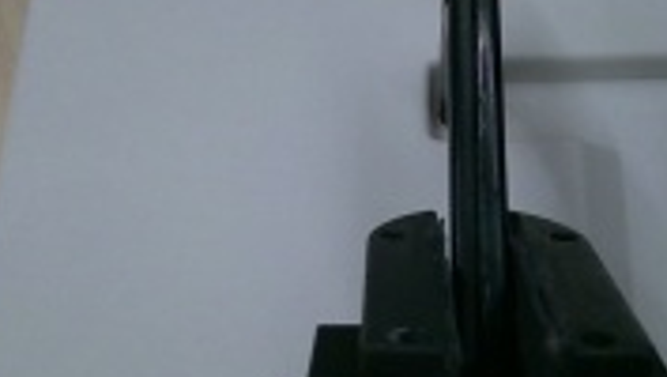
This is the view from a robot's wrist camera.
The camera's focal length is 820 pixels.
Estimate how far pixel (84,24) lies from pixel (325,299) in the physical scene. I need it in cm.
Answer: 7.8 cm.
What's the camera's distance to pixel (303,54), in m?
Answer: 0.159 m.
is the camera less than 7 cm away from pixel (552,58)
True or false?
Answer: False.
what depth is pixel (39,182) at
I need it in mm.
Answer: 156 mm.
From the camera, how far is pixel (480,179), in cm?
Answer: 9.4 cm.
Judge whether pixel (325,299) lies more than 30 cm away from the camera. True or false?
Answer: False.
